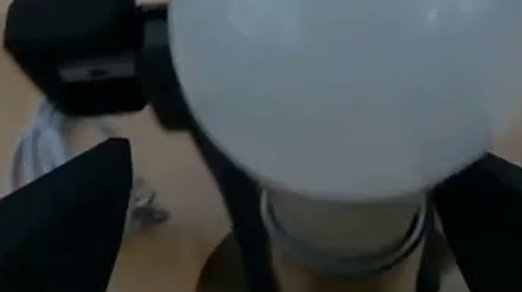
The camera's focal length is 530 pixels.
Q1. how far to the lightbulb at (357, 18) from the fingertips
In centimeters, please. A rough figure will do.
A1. 5 centimeters away.

